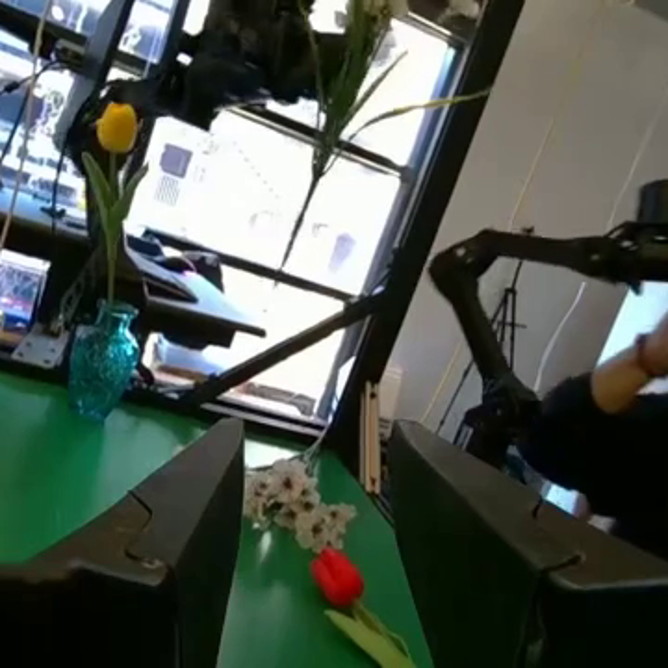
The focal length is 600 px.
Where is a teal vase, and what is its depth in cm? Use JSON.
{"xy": [106, 362], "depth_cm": 70.7}
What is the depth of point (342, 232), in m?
3.522
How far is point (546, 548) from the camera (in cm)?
6.2
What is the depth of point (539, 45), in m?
3.123
